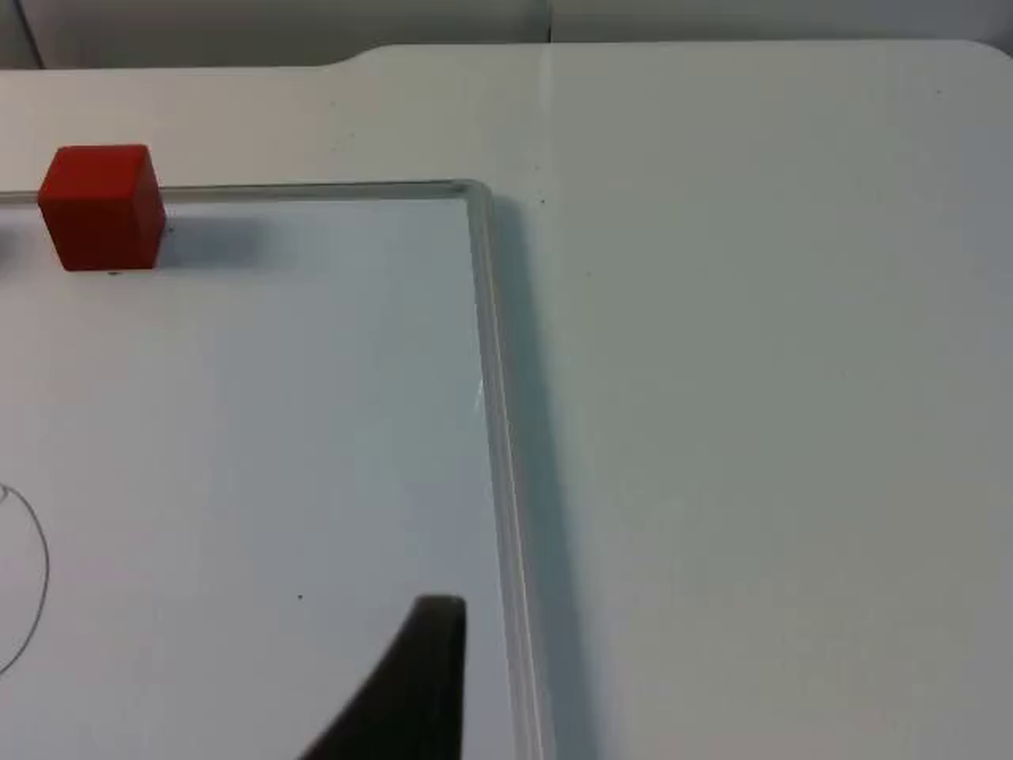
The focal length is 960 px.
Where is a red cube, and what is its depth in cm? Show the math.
Location: (100, 201)
Edge pixels: (99, 147), (103, 270)
Apparent size = √((103 - 99)² + (270 - 147)²) = 123 px
Real size ≈ 6.6 cm
Distance from the camera = focal length · real size / apparent size = 960 · 6.6 / 123 = 51.5 cm
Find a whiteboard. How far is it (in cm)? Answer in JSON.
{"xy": [244, 426], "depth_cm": 47.5}
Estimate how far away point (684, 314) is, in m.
0.543
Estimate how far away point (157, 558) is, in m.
0.425
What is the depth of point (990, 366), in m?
0.521
